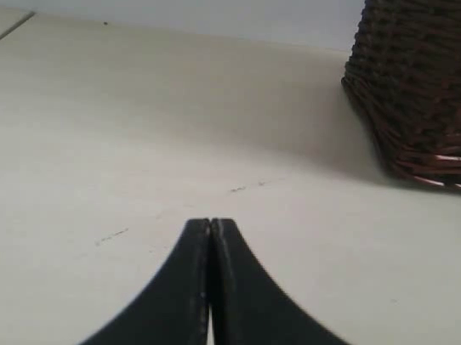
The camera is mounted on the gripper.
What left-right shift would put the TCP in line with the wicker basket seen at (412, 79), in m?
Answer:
0.191 metres right
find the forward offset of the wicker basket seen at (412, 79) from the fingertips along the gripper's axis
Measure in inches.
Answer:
~11.5 inches
